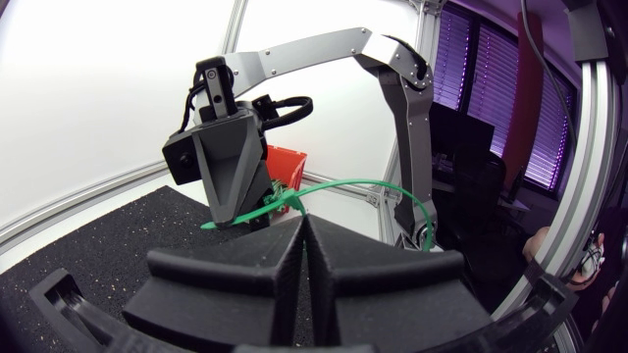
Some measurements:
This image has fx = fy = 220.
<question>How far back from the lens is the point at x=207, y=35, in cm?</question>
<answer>About 67.4 centimetres</answer>
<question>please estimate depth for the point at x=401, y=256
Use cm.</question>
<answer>About 4.6 centimetres</answer>
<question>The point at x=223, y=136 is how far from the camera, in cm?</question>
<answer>About 15.4 centimetres</answer>
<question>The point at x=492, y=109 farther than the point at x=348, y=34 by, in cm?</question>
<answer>About 159.2 centimetres</answer>
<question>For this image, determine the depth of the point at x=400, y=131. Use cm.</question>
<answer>About 30.5 centimetres</answer>
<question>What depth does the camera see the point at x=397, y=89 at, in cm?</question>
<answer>About 27.0 centimetres</answer>
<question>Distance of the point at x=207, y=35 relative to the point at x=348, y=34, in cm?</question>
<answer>About 67.2 centimetres</answer>
